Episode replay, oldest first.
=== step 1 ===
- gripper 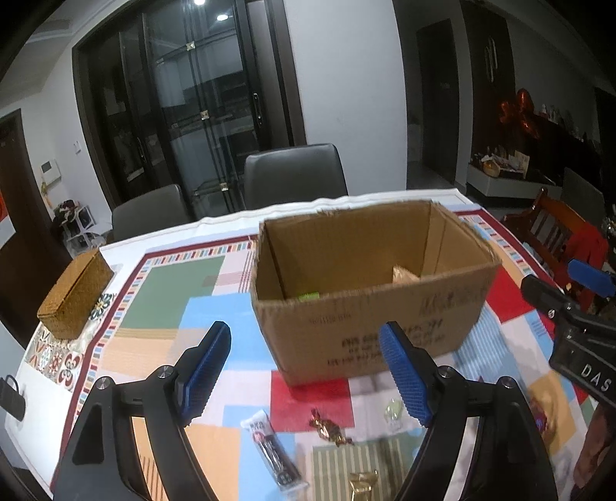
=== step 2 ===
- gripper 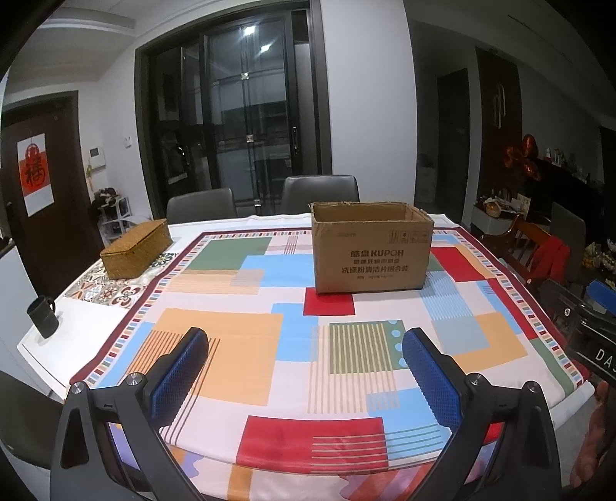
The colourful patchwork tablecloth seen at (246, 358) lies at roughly thirty-five centimetres from the camera.
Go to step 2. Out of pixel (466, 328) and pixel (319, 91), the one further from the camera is pixel (319, 91).
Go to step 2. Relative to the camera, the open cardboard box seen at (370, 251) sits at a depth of forty-three centimetres.
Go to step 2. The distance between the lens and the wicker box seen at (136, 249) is fifty-eight centimetres.
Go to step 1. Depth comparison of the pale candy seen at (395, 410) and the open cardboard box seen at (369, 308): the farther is the pale candy.
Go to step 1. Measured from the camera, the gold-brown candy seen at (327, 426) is twenty-one centimetres away.
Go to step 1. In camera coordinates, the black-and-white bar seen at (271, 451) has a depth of nineteen centimetres.
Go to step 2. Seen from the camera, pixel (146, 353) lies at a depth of thirty-five centimetres.
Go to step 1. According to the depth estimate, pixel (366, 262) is thirty-three centimetres from the camera.
